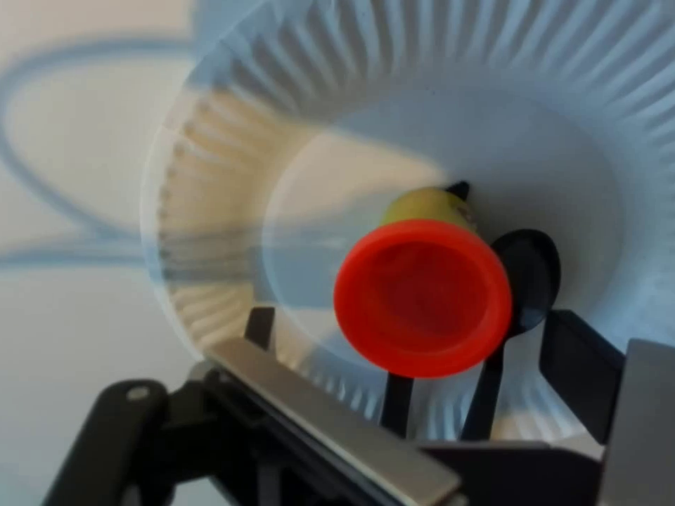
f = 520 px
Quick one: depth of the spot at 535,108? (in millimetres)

Somewhere near 171 mm.

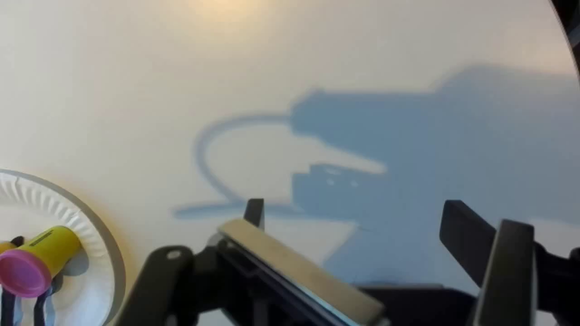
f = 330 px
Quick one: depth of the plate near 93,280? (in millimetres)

Somewhere near 369 mm.

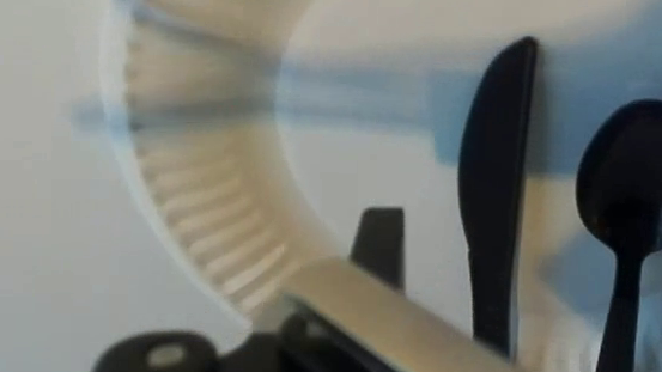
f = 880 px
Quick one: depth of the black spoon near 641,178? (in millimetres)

Somewhere near 229 mm.

